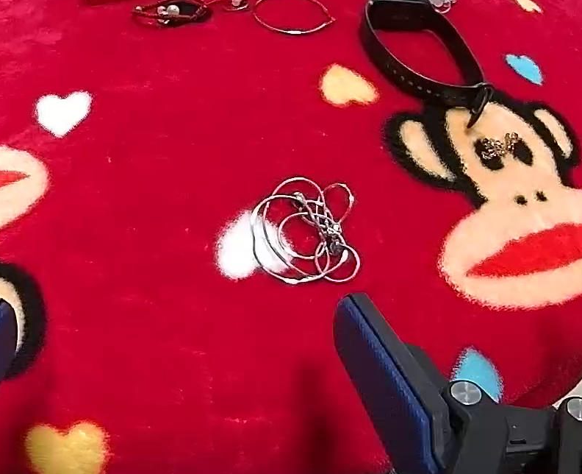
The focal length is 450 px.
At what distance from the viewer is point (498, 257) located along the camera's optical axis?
0.646ft

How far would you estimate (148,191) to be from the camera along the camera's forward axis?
0.186m

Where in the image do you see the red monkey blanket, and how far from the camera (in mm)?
[157, 134], 201 mm

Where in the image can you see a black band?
(419,54)

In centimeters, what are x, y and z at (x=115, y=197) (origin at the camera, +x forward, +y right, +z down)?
(18.1, -7.4, -1.6)

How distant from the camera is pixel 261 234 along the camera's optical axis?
185mm

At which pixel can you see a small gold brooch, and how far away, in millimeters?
(496, 144), 231 millimeters

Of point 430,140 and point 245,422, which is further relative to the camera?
point 430,140

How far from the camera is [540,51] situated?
288 mm

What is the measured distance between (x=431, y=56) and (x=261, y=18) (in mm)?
110

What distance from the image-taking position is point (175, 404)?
0.148 m

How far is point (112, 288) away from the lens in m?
0.163

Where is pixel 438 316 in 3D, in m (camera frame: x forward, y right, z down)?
(0.179, 0.062, 0.033)

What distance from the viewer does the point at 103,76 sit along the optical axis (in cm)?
21.4

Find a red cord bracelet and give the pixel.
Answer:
(173, 9)

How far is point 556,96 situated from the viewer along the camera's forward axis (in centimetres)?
26.3

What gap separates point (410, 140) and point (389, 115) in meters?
0.018

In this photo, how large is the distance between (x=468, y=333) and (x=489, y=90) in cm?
14.1

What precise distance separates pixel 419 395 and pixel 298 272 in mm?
98

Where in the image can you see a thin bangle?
[292,12]

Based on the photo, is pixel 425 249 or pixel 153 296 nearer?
pixel 153 296
